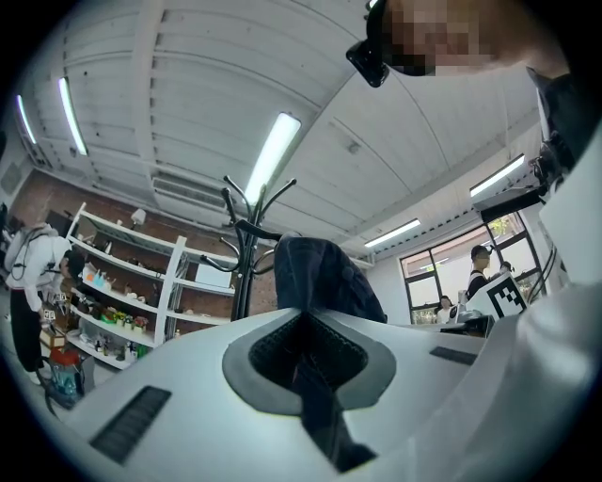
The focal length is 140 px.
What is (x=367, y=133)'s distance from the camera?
1.26 m

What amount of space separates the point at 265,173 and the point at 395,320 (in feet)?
15.09

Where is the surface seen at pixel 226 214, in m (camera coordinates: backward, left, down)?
(-2.152, 1.255, -0.406)

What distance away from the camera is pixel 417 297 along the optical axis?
3.15m

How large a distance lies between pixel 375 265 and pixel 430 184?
3.13 m

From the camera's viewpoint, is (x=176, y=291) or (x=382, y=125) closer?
(x=382, y=125)

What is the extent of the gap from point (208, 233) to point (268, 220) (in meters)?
1.19

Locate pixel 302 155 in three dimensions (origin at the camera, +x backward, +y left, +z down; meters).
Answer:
(-1.568, 0.009, -0.996)

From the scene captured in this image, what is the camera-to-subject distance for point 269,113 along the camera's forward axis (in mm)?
1127

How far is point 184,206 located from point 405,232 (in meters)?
4.58

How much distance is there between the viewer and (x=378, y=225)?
253.7 centimetres

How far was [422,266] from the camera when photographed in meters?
3.25

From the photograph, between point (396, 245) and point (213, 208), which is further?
point (396, 245)

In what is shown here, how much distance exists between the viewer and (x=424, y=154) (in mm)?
1332

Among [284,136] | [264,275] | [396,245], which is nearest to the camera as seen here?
[284,136]

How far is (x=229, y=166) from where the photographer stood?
1.67 metres

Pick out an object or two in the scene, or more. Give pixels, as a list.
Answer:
- coat rack [246,235]
- navy cap [320,279]

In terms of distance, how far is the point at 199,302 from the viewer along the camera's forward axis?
6.060 feet
